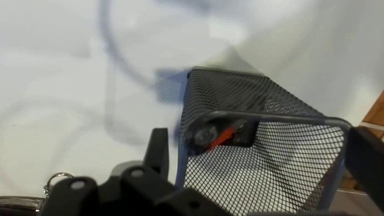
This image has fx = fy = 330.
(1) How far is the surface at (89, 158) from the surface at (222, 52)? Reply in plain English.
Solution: I get 5.9 in.
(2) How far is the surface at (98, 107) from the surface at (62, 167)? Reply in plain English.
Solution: I get 2.7 in.
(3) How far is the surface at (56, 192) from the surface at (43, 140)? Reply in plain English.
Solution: I get 7.8 in.
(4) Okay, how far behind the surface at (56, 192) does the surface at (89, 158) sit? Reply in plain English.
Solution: 7.5 in more distance.
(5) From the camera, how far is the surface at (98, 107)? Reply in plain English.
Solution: 10.9 in or so.
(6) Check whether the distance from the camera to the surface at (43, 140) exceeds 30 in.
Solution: No
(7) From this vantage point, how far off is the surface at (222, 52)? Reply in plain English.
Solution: That's 10.5 in.
